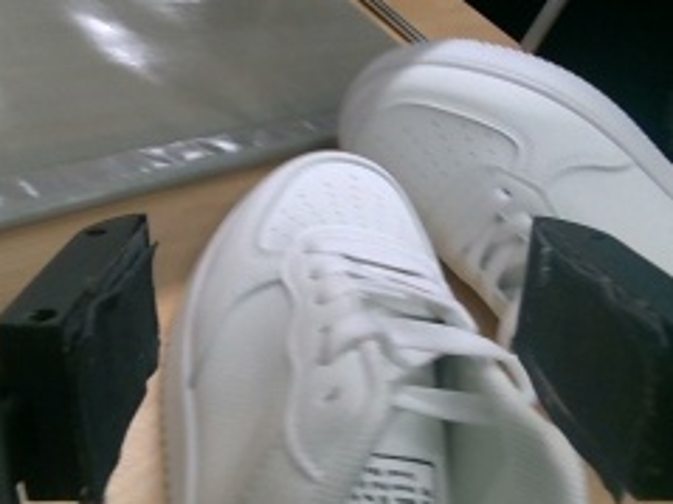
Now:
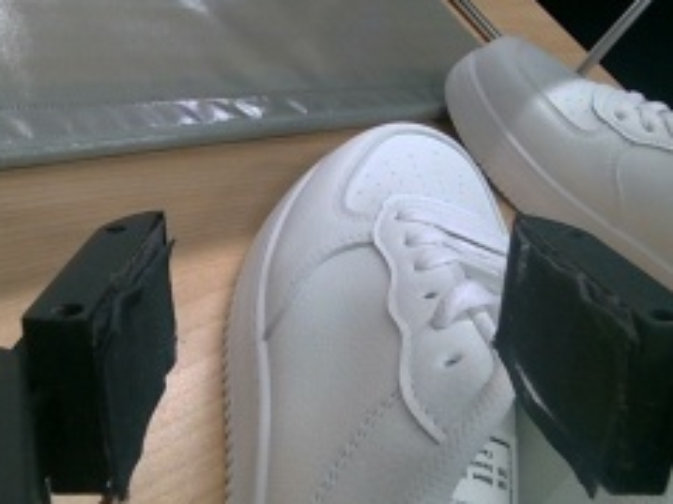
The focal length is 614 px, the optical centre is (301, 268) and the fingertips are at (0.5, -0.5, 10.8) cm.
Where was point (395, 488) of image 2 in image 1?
out of view
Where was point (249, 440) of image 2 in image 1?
[180, 492]
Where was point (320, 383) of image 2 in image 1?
[234, 427]
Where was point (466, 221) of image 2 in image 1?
[380, 245]
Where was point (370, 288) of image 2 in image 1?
[276, 327]
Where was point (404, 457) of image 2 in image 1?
[286, 498]
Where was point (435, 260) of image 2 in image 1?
[334, 292]
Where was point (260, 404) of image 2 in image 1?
[187, 454]
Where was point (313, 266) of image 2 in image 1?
[230, 309]
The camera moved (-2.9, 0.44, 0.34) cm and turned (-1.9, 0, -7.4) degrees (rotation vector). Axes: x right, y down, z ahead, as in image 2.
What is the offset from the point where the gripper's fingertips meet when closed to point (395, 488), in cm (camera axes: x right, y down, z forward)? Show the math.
Same point in image 1: out of view, so can't triangulate
Estimated depth ≈ 11.9 cm
Right of the camera = (x − centre x) × depth ÷ focal length = (395 − 301) × 11.9 ÷ 614 = 1.8 cm
Down from the camera = (y − centre y) × depth ÷ focal length = (488 − 268) × 11.9 ÷ 614 = 4.3 cm
Offset = (right, down, depth) − fingertips = (1.8, 4.3, 11.9) − (0.5, -0.5, 10.8) = (1.3, 4.8, 1.1) cm
Between the fingers? no
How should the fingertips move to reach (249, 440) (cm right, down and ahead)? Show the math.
Same point in image 1: (180, 492)
Lens distortion: small
Corrected for the turn = (180, 492) rotated by (1.9, 0, 7.4) degrees = (155, 452)
Shift in x = 155 − 249 = -94 px
Pixels from centre = 155 − 301 = -146 px
Depth = (focal length × move right − pixels from centre × move ahead) ÷ shift = (614 × (-2.9) − (-146) × 0.34) ÷ (-94) = (-1780.6 − (-49.64)) ÷ (-94) = -1730.96 ÷ (-94) = 18.4 cm
Right of the camera = (x − centre x) × depth ÷ focal length = (249 − 301) × 18.4 ÷ 614 = -1.6 cm
Down from the camera = (y − centre y) × depth ÷ focal length = (440 − 268) × 18.4 ÷ 614 = 5.2 cm
Offset = (right, down, depth) − fingertips = (-1.6, 5.2, 18.4) − (0.5, -0.5, 10.8) = (-2.1, 5.7, 7.6) cm
Between the fingers? no
